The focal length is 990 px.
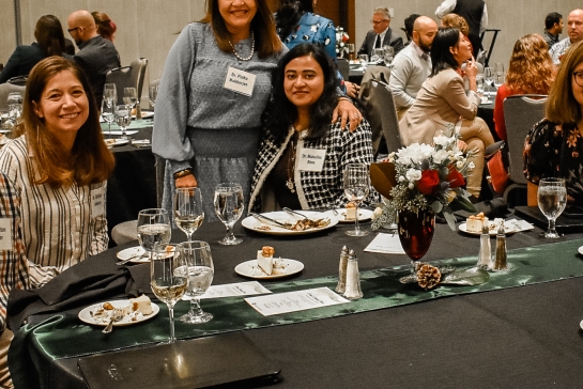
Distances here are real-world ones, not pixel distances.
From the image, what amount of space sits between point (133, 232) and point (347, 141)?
0.77 m

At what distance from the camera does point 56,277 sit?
2.26 m

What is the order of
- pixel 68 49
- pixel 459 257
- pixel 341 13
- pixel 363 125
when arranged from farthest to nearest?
pixel 341 13
pixel 68 49
pixel 363 125
pixel 459 257

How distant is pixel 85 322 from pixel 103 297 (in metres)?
0.14

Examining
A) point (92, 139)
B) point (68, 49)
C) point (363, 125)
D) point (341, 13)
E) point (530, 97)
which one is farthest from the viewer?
point (341, 13)

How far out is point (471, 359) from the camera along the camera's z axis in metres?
1.75

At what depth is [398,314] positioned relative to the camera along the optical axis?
2.03 m

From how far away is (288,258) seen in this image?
249 centimetres

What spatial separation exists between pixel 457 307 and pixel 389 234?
650 millimetres

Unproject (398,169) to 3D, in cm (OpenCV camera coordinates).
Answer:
(23, -5, 214)

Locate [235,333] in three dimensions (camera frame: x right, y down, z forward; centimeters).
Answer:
(-10, 26, 192)

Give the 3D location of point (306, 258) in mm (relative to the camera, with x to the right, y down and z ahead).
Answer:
(39, 158, 2489)

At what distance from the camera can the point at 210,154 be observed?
3646 mm

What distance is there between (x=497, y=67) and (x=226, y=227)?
542 cm

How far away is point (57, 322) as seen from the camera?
2055mm

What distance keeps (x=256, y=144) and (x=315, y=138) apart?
1.12 feet

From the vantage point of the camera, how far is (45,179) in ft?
9.09

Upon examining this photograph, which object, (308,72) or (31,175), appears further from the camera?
(308,72)

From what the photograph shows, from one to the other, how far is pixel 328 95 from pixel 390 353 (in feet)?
5.56

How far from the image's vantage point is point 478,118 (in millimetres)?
5984

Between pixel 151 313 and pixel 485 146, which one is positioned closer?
pixel 151 313

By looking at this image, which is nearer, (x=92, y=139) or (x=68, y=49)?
(x=92, y=139)

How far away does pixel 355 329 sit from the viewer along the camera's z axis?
1.94 m
